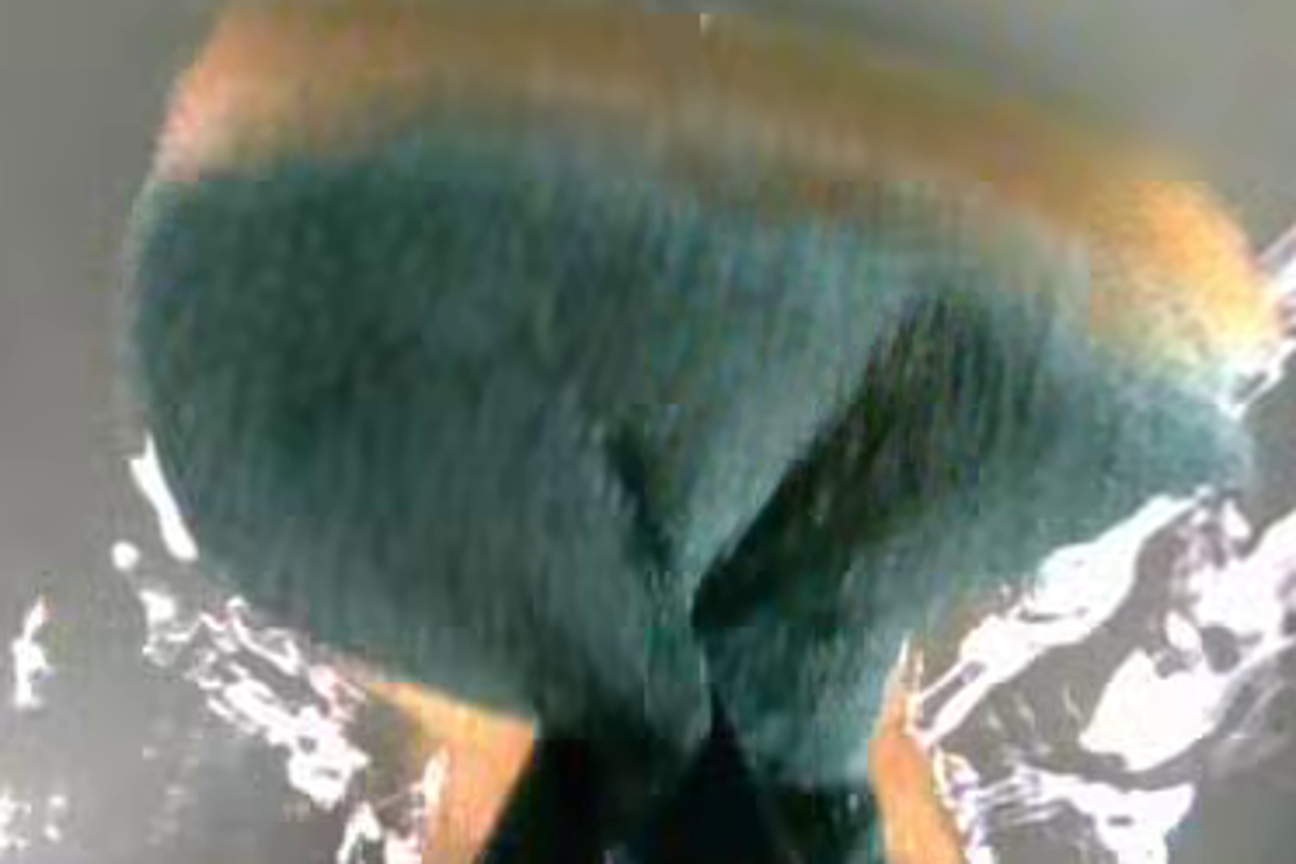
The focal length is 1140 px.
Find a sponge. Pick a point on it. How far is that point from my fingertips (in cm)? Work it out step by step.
Where the fingertips would meet: at (637, 765), depth ≈ 9.5 cm
Sponge: at (670, 332), depth ≈ 8.7 cm
Ahead = object depth − fingertip depth = 8.7 − 9.5 = -0.8 cm
Right of the fingertips ≈ 0.3 cm
Down from the fingertips ≈ -3.6 cm
Total distance = √(ahead² + right² + down²) = √((-0.8)² + 0.3² + (-3.6)²) = 3.7 cm
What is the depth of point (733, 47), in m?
0.085
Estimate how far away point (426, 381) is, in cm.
8.9
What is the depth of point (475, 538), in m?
0.092
